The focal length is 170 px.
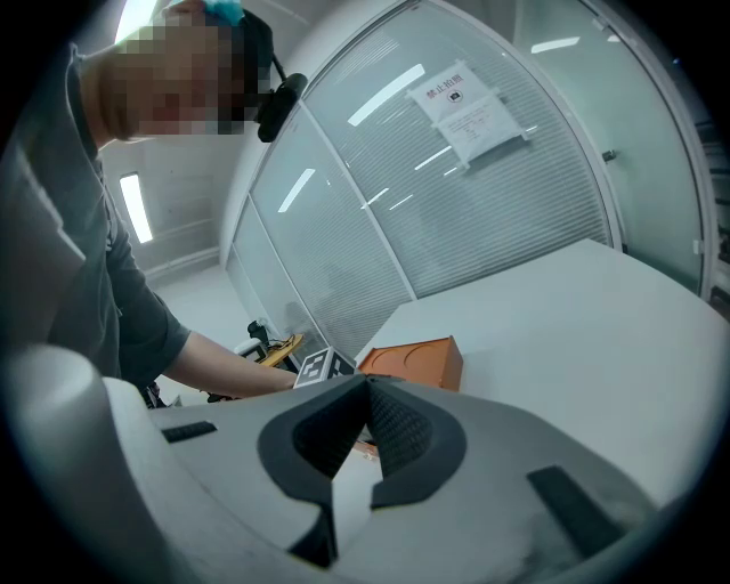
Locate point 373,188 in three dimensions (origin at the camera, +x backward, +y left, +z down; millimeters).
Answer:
(-850, -45, -546)

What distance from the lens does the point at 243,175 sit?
4.683ft

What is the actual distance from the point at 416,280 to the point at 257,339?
5.115ft

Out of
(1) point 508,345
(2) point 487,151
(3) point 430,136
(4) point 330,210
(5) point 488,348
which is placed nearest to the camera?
(1) point 508,345

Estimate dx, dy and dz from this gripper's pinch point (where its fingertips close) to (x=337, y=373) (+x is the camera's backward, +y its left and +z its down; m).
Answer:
(-0.113, 0.032, 0.062)

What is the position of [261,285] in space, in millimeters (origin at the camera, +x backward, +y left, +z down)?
(-2065, 1363, -50)

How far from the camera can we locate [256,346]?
4.703 feet

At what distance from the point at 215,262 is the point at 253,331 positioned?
176.3cm

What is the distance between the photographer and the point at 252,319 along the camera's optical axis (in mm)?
2935

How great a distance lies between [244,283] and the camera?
2.449 m

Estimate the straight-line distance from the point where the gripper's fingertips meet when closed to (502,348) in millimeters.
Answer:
389

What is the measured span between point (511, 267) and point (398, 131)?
84.0 centimetres

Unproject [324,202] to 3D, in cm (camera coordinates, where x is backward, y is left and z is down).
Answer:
(-104.3, 26.7, -57.3)

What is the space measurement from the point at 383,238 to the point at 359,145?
0.547m

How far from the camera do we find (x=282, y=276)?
166.6 cm

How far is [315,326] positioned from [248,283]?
1536mm

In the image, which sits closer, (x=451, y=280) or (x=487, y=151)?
(x=487, y=151)

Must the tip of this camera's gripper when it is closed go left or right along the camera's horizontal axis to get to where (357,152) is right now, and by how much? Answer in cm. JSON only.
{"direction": "left", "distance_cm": 3.5}

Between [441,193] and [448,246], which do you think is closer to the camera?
[441,193]

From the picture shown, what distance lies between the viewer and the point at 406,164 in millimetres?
715

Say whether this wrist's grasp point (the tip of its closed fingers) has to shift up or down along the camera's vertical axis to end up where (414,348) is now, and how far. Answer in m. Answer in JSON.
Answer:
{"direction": "down", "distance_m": 0.091}

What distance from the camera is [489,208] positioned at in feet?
1.998

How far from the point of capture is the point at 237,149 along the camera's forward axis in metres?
1.345

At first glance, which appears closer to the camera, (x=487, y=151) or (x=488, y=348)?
(x=488, y=348)

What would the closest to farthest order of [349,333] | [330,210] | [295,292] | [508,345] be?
[508,345]
[330,210]
[349,333]
[295,292]

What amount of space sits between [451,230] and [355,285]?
0.691 m

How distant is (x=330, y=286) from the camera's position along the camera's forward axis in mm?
1321
